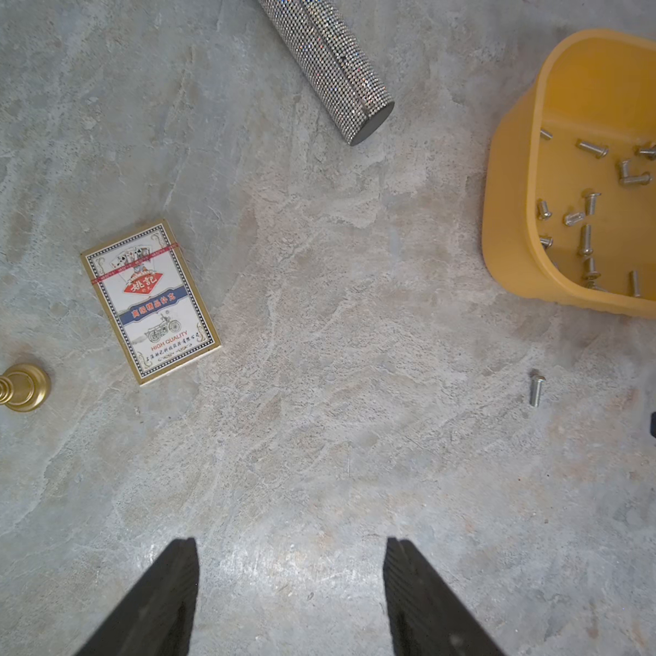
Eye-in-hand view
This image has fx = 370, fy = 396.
The gripper is lined up with the glitter tube at 328,62 once it moves 20 mm right and 131 mm up.
Straight-line range from the fingertips to the card pack at 150,300: 182 mm.
The approach depth from the fingertips to the glitter tube at 328,62 is about 225 mm.
